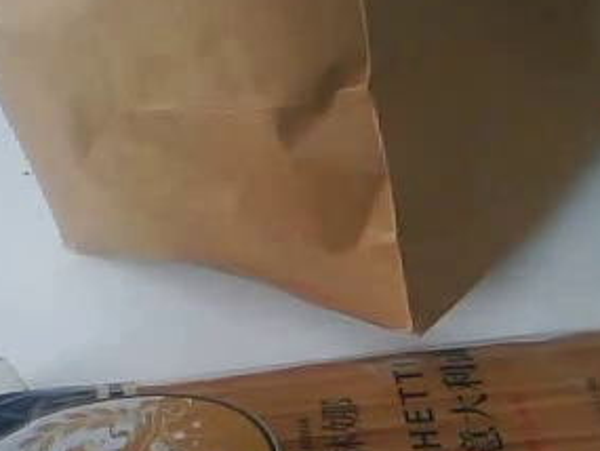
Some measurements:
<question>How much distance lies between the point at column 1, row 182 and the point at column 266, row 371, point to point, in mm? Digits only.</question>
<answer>137</answer>
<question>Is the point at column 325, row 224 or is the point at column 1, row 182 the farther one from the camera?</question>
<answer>point at column 1, row 182</answer>
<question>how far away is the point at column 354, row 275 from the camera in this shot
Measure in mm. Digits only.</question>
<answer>248</answer>
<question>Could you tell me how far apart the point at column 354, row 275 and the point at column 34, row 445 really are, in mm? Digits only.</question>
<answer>84</answer>
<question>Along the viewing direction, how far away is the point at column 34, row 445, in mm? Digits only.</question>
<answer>234</answer>
